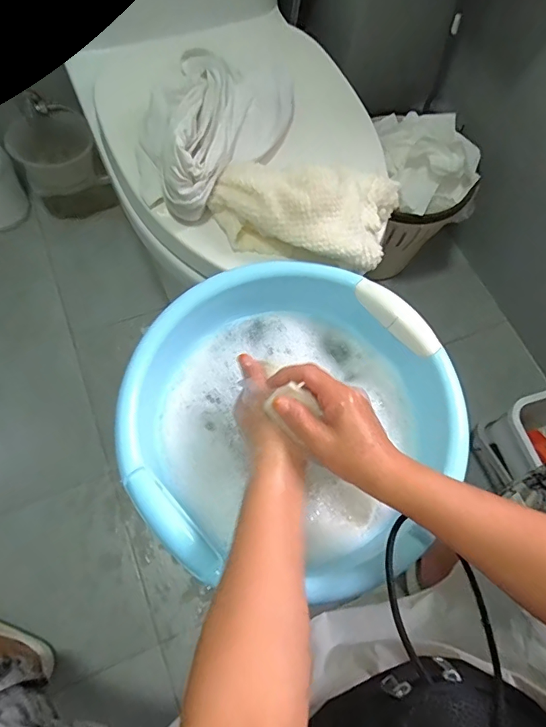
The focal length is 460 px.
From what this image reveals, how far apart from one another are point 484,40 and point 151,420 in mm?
831

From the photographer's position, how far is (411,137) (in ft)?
2.670

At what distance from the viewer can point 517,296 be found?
0.992m

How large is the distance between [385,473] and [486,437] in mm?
574

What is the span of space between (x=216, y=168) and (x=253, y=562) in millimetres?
420

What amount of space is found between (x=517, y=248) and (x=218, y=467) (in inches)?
30.82

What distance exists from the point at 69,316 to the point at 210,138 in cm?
60.1

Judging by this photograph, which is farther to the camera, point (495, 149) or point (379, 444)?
point (495, 149)

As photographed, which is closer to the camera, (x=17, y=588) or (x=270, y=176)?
(x=270, y=176)

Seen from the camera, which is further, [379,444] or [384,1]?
[384,1]

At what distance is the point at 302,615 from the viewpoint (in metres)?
0.332

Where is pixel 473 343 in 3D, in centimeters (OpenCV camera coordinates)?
(45.8, -4.7, 105.9)

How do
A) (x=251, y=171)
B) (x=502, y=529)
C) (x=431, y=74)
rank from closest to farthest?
(x=502, y=529) → (x=251, y=171) → (x=431, y=74)

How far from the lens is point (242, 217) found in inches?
20.91

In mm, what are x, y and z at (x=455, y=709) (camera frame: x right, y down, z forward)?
(126, 239, 320)

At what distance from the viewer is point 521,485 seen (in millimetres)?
553

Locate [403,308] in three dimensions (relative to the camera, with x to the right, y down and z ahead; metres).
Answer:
(0.145, -0.062, 0.516)

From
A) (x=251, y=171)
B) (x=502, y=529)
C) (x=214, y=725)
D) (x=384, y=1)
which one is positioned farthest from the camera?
(x=384, y=1)

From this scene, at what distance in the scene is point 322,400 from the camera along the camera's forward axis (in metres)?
0.398

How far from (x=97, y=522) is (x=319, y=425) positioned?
621 mm

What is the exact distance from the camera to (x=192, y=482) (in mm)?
492

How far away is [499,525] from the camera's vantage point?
34.3 centimetres

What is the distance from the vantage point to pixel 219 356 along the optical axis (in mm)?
553
